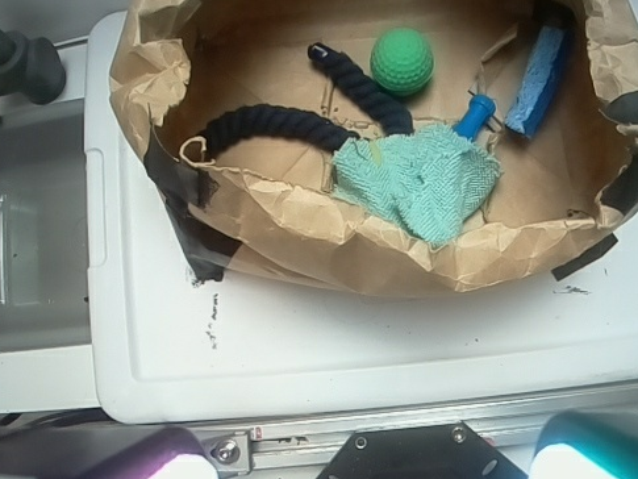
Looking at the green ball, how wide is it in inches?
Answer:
Probably around 1.6 inches.
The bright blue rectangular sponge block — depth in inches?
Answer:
Maybe 10.0 inches.
